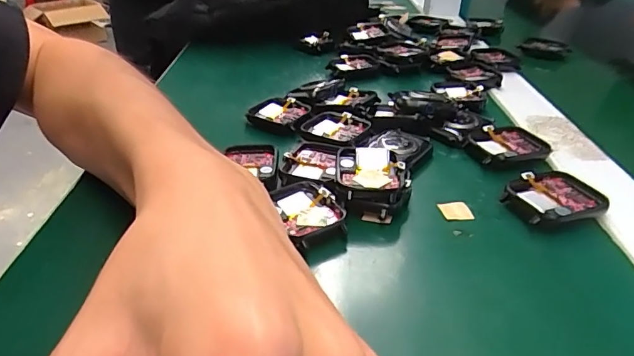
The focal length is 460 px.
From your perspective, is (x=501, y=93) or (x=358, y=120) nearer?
(x=358, y=120)

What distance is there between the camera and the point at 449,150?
31.8cm

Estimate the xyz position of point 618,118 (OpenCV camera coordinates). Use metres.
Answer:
(0.907, -0.178, 1.436)

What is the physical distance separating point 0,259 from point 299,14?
4.331ft

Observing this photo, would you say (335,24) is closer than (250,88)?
No

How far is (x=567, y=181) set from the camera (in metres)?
0.262

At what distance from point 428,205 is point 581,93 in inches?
54.72

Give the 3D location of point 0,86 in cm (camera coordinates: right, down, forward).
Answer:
(-19.8, -5.8, 27.8)

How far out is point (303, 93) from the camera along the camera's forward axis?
0.366 meters

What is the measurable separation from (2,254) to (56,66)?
4.397ft

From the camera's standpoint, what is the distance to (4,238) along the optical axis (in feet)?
4.591

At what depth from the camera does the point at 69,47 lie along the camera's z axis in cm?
30.9

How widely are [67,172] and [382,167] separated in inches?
68.16

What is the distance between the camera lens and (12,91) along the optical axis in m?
0.289

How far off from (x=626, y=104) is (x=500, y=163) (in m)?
1.377

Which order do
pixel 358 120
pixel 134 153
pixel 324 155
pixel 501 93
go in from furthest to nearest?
pixel 501 93 → pixel 358 120 → pixel 324 155 → pixel 134 153

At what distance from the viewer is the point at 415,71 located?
0.432 meters

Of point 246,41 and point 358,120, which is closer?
point 358,120

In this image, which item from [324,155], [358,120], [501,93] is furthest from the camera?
[501,93]

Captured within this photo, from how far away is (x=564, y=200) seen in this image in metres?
0.250

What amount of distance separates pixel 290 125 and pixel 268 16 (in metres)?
0.219

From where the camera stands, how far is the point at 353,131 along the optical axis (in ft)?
1.056

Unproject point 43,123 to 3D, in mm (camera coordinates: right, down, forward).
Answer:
(-186, -38, 303)
